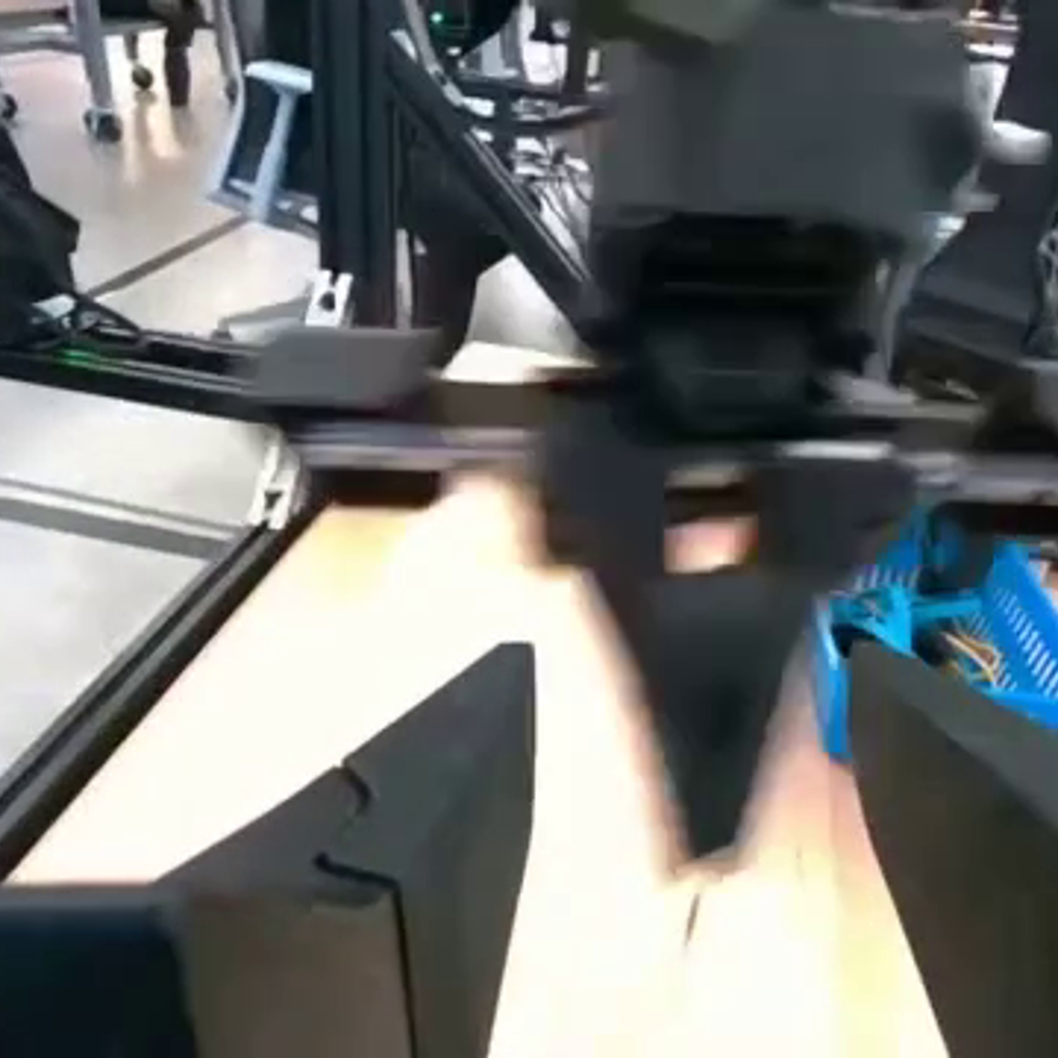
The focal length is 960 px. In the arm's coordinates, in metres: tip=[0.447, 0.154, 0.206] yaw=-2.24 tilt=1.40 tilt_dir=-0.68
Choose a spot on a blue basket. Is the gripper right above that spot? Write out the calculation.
Blue basket: at (1050, 689)
Where the gripper would land: below the picture
Gap right in the picture ≈ 0.195 m
Gap up in the picture ≈ 0.235 m
Picture right, in the arm's axes = (cos(yaw), sin(yaw)) = (cos(-2.24), sin(-2.24)) = (-0.620, -0.784)
Picture up, in the arm's axes = (-sin(yaw), cos(yaw)) = (0.784, -0.620)
Move = gap right × picture right + gap up × picture up = 0.195 × (-0.620, -0.784) + 0.235 × (0.784, -0.620) = (0.063, -0.299) m
Target = tip + move = (0.447, 0.154) + (0.063, -0.299) = (0.510, -0.145) m
Length of the move = √(0.063² + (-0.299)²) = 0.306 m
Lined up (within 0.02 m)? 0.306 ≥ 0.02, so no
